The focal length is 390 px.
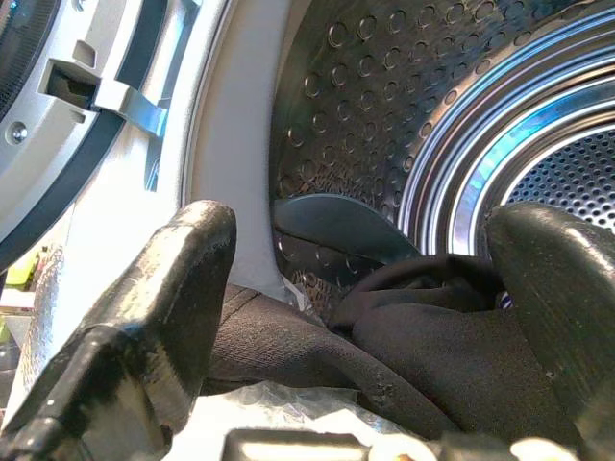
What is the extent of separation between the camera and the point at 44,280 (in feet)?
0.718

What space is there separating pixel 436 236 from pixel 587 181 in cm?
22.4

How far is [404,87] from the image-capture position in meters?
0.515

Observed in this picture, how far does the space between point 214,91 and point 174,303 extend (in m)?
0.189

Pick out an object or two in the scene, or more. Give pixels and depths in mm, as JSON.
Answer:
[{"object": "perforated steel drum", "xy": [385, 105], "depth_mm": 509}]

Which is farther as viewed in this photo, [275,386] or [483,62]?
[483,62]

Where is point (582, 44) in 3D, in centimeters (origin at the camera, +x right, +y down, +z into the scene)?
(36.3, -23.7, 51.5)

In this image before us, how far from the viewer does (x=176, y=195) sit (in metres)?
0.201

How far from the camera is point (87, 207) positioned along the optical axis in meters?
0.218

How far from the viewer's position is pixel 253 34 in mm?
240

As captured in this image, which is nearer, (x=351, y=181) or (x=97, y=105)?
(x=97, y=105)

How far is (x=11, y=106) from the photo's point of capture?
0.637 ft

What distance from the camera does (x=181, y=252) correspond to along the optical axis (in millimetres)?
67

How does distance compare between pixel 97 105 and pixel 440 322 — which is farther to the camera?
pixel 97 105

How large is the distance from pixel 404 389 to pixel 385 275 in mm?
142

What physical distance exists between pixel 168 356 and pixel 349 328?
12.4 centimetres

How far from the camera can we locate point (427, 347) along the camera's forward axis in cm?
12.5

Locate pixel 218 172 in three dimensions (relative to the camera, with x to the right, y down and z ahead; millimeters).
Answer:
(-53, -30, 228)
